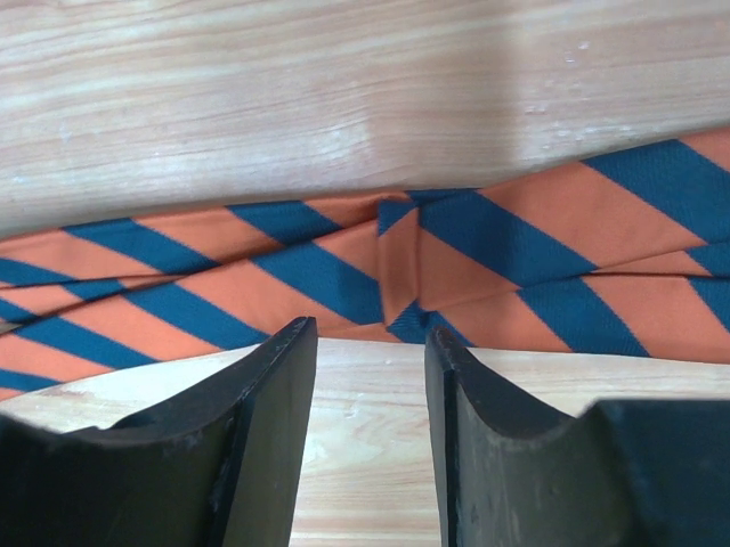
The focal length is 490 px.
Of the spot at pixel x=400, y=259 and the spot at pixel x=88, y=221, is the latter farther from the camera? Reply YES or NO.
YES
If I'm looking through this camera, how far away is the spot at pixel x=136, y=319?
19.3 cm
The spot at pixel x=600, y=50 — depth?
13.7 cm
Measure the straight-line distance from the spot at pixel x=668, y=325 to the spot at pixel x=136, y=319.
19.2 cm
what is distance between the spot at pixel x=614, y=356 and the spot at pixel x=113, y=419
21.8 cm
Is it more than 8.1 cm from the camera to the spot at pixel x=668, y=325? Reply YES or NO.
YES
